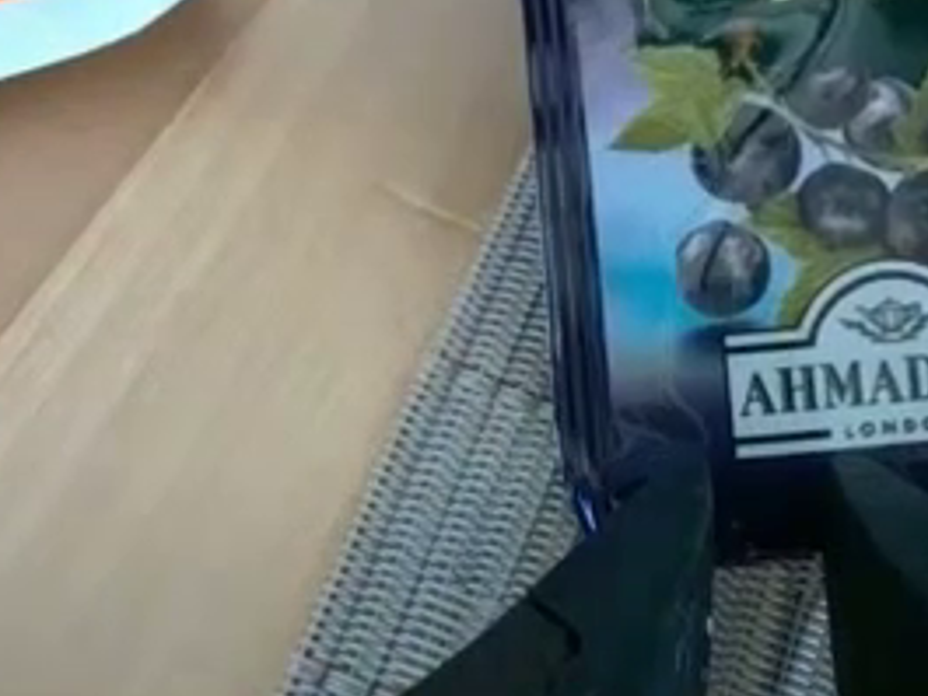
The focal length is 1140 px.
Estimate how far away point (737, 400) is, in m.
0.11
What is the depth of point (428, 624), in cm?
10.0
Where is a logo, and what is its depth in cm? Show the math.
Pixel: (905, 368)
Edges: (882, 263), (898, 440)
Span in the image = sqrt((898 - 882)**2 + (440 - 263)**2) = 178 px
True span ~ 1.7 cm
Distance = focal length * true span / span in the image = 1140 * 1.7 / 178 = 10.9 cm
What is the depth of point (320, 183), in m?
0.12
